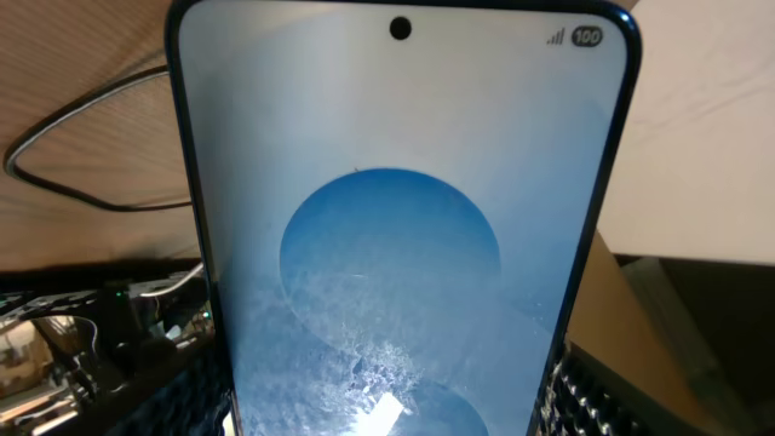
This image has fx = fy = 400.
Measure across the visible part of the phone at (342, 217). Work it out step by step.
Actual span ≈ 7.7 cm
Endpoints: (196, 217), (596, 217)
Span in pixels = 596 - 196 = 400 px
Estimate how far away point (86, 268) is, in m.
0.455
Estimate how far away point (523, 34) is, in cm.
6.2
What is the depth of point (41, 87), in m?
0.191
